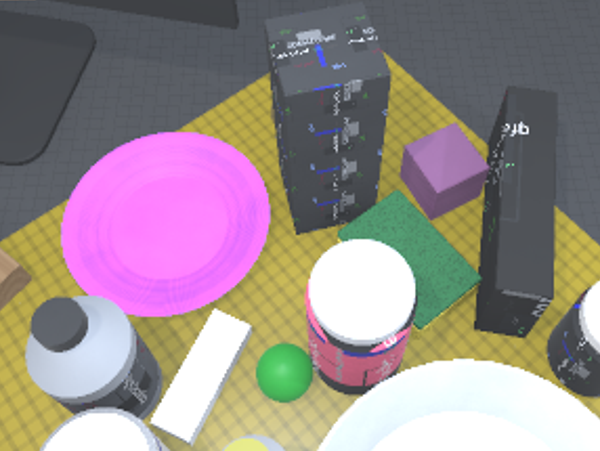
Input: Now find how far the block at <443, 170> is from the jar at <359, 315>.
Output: 18.9 cm
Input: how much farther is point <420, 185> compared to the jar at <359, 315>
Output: 15.7 cm
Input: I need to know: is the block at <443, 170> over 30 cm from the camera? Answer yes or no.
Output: Yes
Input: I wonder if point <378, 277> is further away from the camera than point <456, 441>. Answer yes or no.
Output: No
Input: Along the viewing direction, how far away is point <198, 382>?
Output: 56.9 cm
